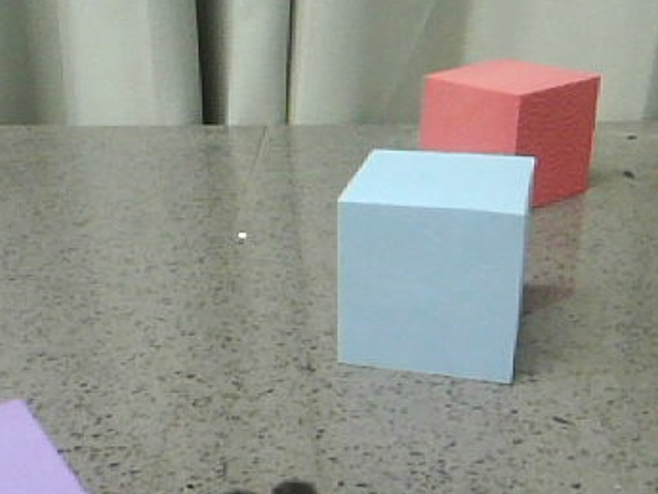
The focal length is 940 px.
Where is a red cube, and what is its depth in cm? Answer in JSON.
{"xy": [514, 121], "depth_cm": 43.7}
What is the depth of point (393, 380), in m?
0.319
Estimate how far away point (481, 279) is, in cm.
30.3
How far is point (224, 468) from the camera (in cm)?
27.5
